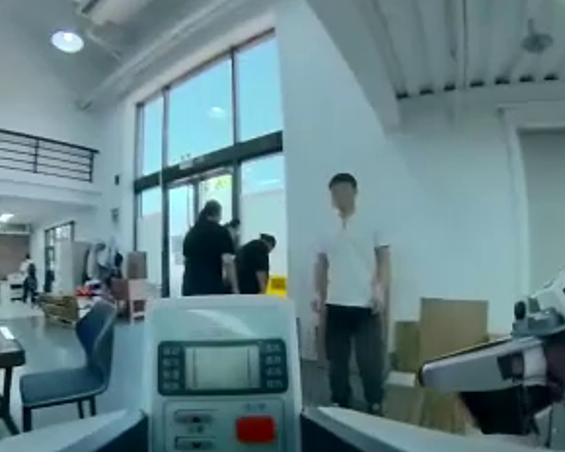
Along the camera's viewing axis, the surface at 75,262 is 465cm out.
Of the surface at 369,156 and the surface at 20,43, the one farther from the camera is the surface at 20,43.
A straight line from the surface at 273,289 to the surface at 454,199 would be 211cm long.
